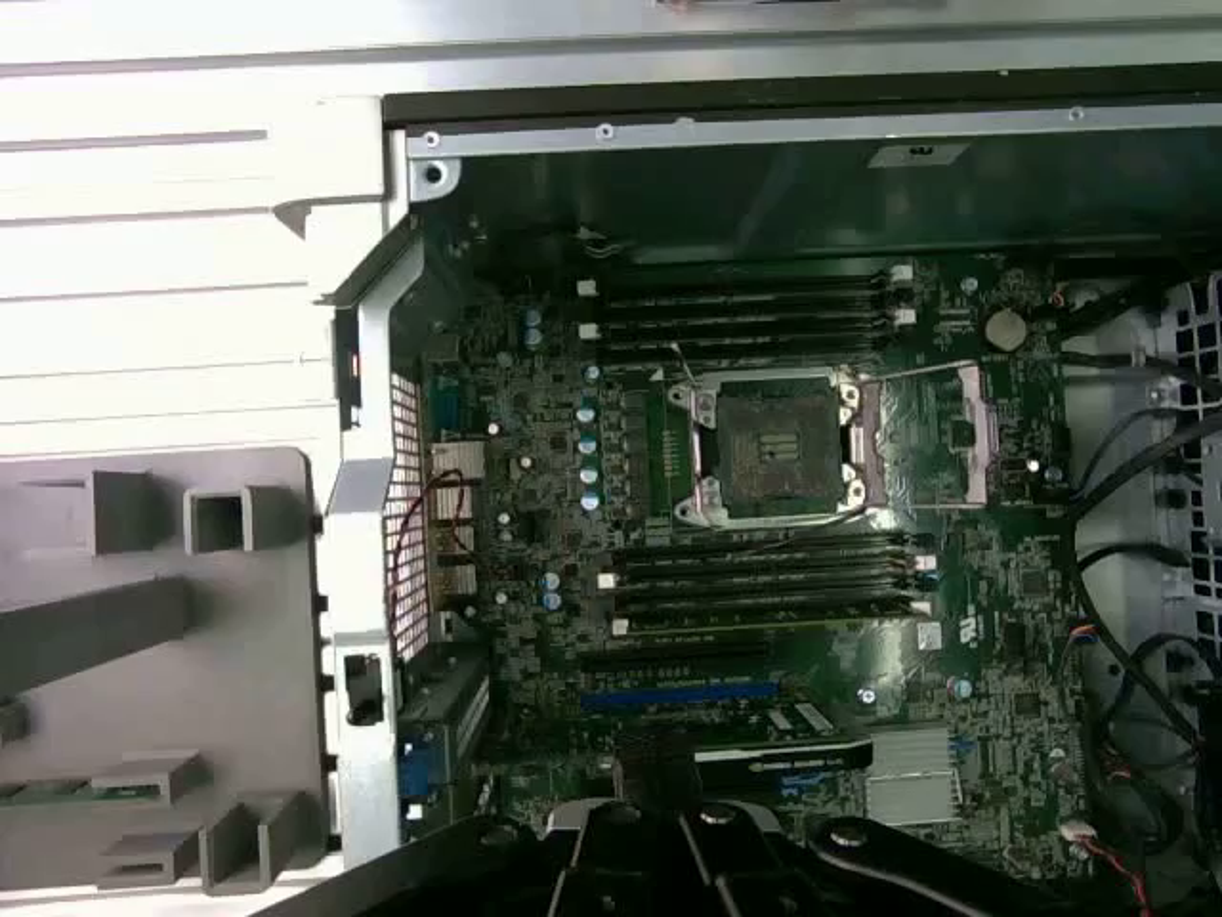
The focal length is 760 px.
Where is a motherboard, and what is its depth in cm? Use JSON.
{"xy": [749, 505], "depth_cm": 36.2}
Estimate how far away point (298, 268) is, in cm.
38.2
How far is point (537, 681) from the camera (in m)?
0.359
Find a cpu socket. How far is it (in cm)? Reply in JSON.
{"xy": [783, 438], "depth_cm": 36.2}
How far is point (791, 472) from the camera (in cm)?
36.1
